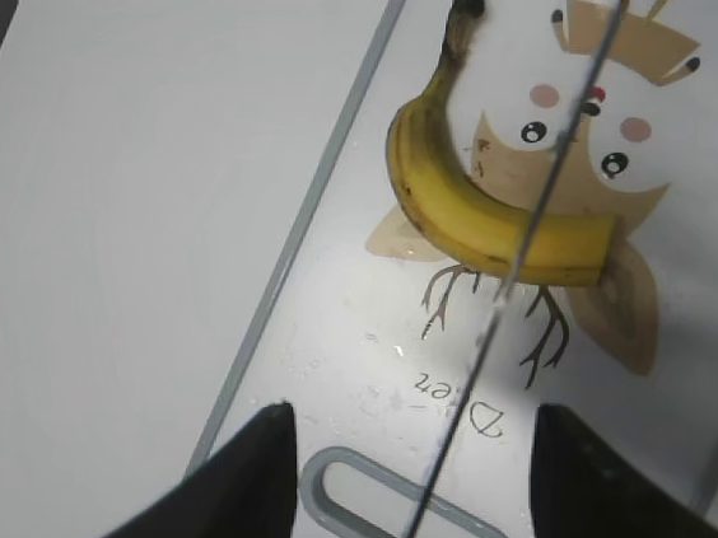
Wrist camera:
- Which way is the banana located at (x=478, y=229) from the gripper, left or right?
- Aligning the TCP with the banana located at (x=478, y=229) requires a shift to the right.
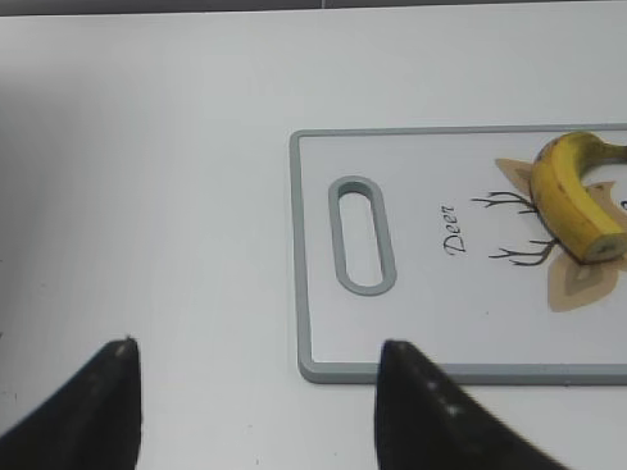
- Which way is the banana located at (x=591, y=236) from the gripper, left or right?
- Aligning the TCP with the banana located at (x=591, y=236) requires a shift to the right.
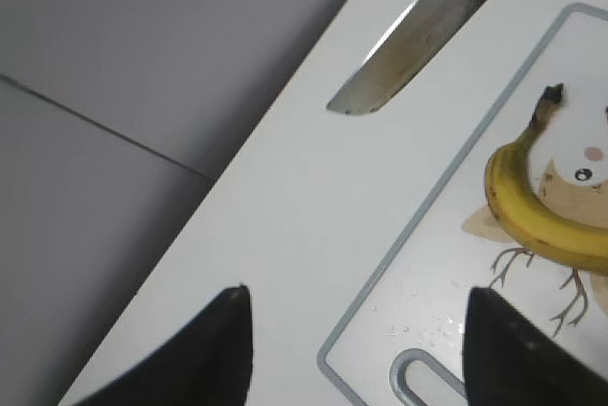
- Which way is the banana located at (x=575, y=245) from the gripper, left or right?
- Aligning the TCP with the banana located at (x=575, y=245) requires a shift to the right.
